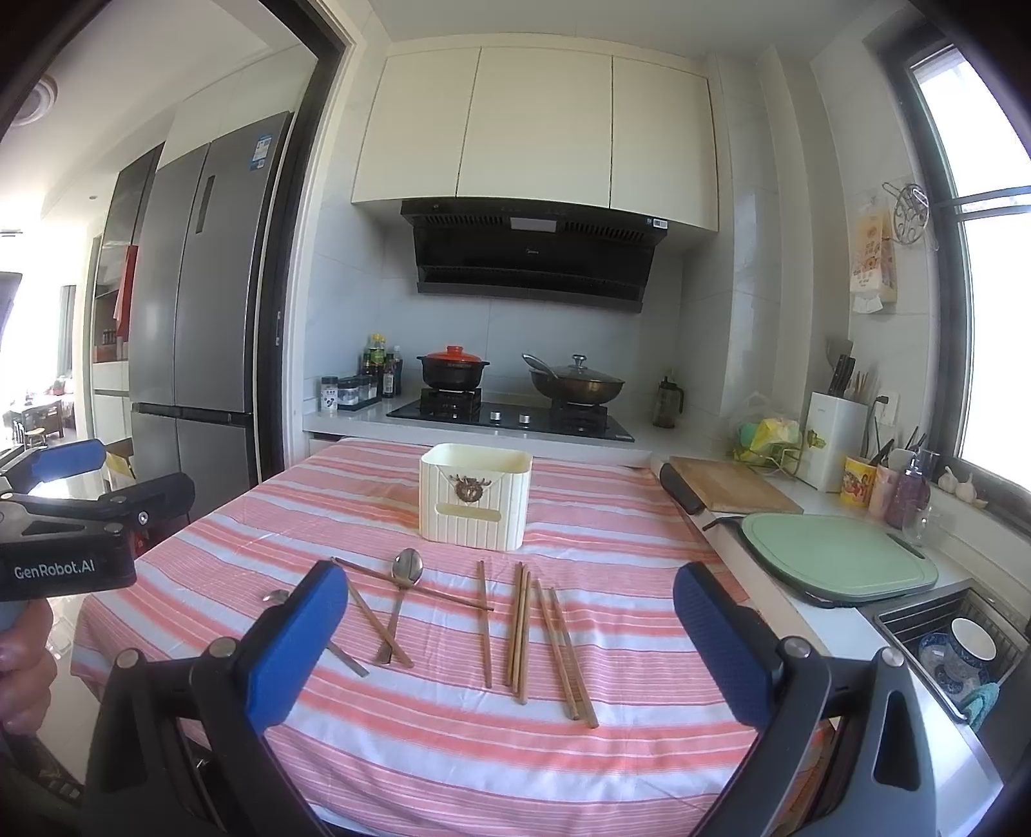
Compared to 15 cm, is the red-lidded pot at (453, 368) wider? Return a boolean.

True

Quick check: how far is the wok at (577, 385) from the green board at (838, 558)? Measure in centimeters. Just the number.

88.9

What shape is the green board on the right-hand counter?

It is a rectangle with rounded corners.

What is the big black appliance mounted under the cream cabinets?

It is a range hood.

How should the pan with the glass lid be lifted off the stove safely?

Check that it isn't hot, then grip it firmly by its handle and keep it level so the lid doesn't slide off.

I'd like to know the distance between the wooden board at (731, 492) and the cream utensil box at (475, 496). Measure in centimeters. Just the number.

49.0

